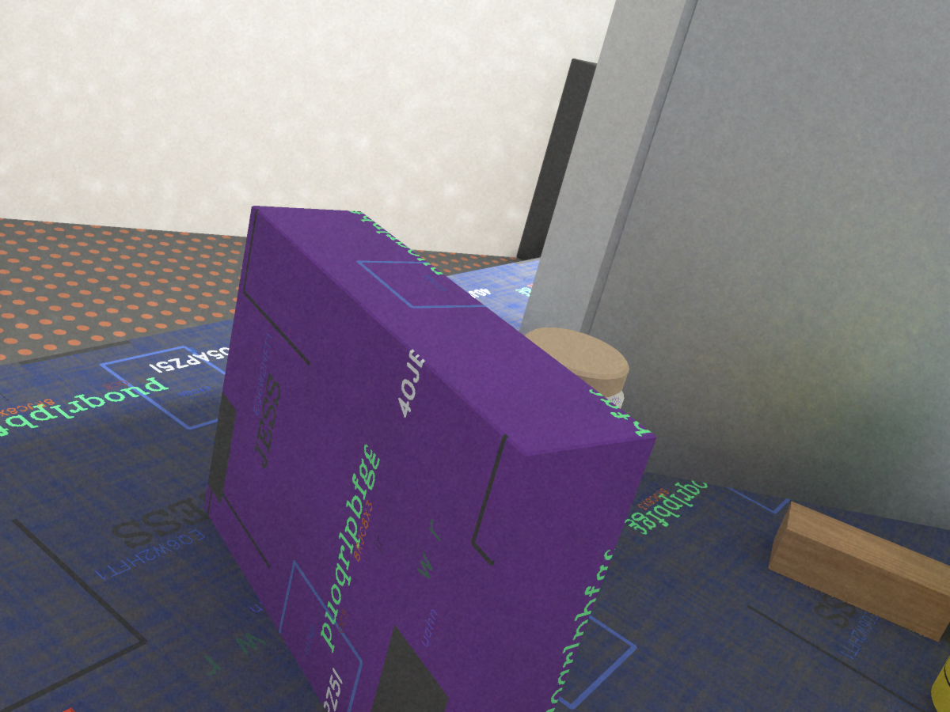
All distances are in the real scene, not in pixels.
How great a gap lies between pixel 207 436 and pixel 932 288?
1.536 ft

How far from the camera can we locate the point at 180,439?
0.547 m

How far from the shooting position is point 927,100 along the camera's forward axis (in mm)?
556

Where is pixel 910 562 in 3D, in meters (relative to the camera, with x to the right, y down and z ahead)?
(0.263, 0.124, 0.566)

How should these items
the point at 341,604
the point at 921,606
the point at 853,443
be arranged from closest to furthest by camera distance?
the point at 341,604 → the point at 921,606 → the point at 853,443

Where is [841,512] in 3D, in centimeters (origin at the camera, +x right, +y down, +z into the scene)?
(26.4, 11.2, 67.3)

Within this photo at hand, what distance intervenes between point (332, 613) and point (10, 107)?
2539 mm

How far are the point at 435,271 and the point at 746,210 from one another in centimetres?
25.9

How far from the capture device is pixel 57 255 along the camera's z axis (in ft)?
8.143

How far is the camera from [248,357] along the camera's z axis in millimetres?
438

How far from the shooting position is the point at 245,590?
17.50 inches

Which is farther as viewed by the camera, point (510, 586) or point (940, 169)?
point (940, 169)

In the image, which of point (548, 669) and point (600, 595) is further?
point (600, 595)

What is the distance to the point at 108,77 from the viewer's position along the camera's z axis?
8.426 ft

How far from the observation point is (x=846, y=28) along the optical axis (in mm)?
537

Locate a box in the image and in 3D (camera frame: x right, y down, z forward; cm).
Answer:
[410,475], at (-2.3, 4.2, 32.9)

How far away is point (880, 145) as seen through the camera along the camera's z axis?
0.566m

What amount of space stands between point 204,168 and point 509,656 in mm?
2697
